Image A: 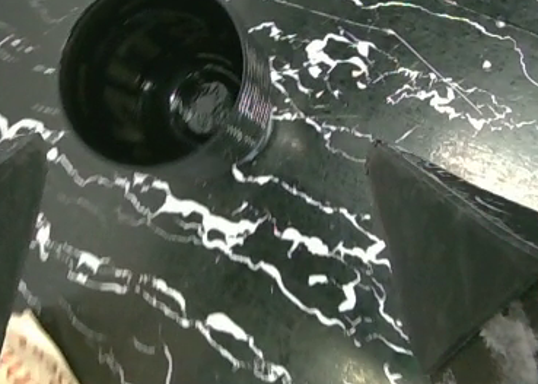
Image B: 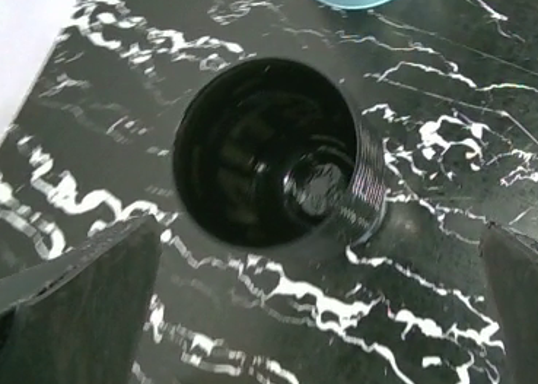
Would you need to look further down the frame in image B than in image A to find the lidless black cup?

yes

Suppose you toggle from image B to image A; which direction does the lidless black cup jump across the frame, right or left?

left

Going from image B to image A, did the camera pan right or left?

right

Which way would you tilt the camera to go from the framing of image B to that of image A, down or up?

down

